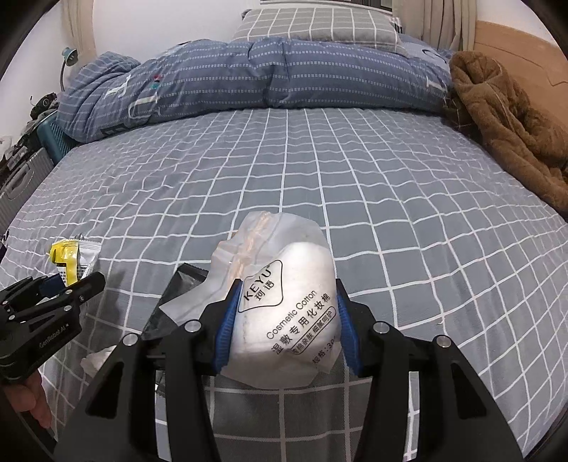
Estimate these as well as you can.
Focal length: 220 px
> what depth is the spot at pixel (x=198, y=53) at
43.7 cm from the camera.
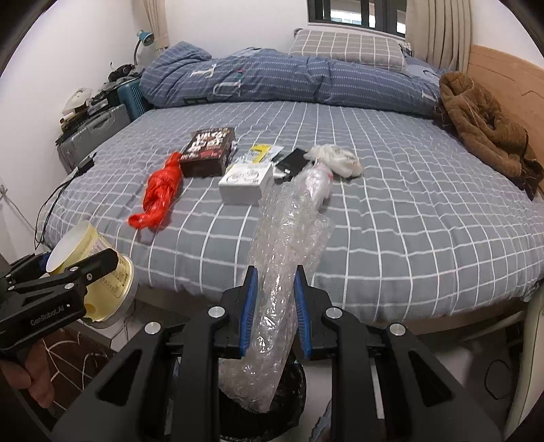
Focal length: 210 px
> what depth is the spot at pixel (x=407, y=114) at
77.6 cm from the camera.
